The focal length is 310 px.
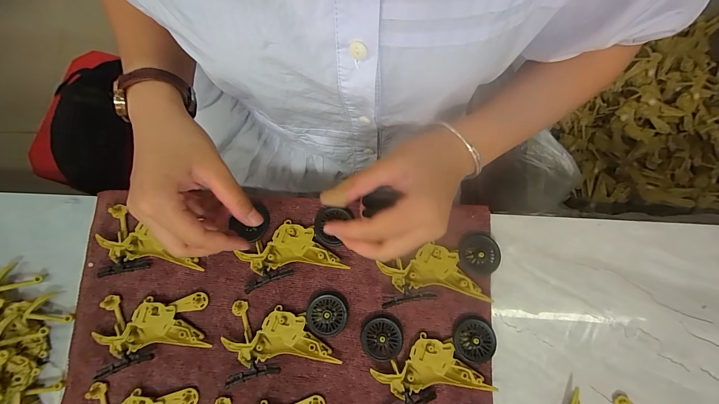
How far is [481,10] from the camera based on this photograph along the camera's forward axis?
0.17m

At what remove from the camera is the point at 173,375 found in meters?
0.29

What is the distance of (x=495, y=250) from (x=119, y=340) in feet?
1.17

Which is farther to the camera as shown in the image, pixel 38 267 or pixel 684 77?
pixel 684 77

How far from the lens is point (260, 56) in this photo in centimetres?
19.5

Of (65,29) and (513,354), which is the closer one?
(513,354)

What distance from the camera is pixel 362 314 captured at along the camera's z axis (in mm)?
290

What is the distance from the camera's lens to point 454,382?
0.891 ft

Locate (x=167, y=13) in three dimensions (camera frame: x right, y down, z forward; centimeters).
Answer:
(-11.7, -11.5, 18.9)

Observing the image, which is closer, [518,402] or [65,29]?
[518,402]

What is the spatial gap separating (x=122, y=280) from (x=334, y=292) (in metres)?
0.21

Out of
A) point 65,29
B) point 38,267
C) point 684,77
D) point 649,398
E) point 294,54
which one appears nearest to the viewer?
point 294,54

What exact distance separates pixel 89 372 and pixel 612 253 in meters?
0.51

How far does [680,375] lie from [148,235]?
514 mm

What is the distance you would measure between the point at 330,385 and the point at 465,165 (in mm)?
227

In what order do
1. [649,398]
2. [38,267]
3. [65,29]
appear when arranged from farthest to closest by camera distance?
[65,29] > [38,267] > [649,398]

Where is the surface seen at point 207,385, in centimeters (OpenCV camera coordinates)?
(-13.8, 16.8, 28.3)

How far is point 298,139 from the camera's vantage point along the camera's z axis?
33.4cm

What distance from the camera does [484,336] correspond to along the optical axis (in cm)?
27.8

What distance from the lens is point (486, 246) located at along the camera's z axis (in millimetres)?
295

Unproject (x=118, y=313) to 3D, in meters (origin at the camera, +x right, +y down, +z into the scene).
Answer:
(-0.228, 0.106, 0.293)

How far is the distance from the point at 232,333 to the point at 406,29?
29.0 cm

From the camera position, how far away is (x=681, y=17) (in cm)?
21.9
